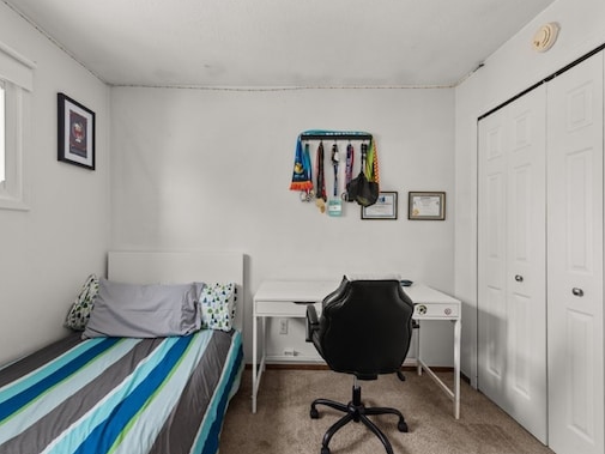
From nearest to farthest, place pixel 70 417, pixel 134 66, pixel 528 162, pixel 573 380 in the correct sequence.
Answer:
pixel 70 417
pixel 573 380
pixel 528 162
pixel 134 66

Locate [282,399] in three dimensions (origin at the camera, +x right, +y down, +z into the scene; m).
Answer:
(-0.16, 1.28, 2.25)

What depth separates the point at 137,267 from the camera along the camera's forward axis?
2.59 m

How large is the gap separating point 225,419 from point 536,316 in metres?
2.07

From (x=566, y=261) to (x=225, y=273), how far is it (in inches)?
90.6

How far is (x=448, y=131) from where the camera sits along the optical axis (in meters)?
2.83

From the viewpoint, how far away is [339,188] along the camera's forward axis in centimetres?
278

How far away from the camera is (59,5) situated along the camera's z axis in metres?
1.68

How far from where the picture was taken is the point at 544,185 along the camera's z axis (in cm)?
189

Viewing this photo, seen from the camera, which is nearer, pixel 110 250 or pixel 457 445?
pixel 457 445

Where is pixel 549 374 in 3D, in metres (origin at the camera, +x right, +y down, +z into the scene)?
(1.42, 0.85, 1.85)

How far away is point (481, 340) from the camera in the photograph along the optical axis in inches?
95.7

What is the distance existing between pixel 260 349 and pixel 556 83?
279 centimetres

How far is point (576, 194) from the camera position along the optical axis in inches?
66.5

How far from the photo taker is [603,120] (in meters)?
1.55

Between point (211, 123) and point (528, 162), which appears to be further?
point (211, 123)

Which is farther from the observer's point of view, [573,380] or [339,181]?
[339,181]

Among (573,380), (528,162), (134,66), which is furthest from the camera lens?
(134,66)

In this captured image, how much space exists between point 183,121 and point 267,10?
1.31 metres

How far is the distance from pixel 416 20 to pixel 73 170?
8.45 feet

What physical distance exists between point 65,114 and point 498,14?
2897 millimetres

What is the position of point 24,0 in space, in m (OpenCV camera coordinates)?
(-1.56, -1.27, 1.63)

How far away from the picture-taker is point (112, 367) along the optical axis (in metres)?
1.63
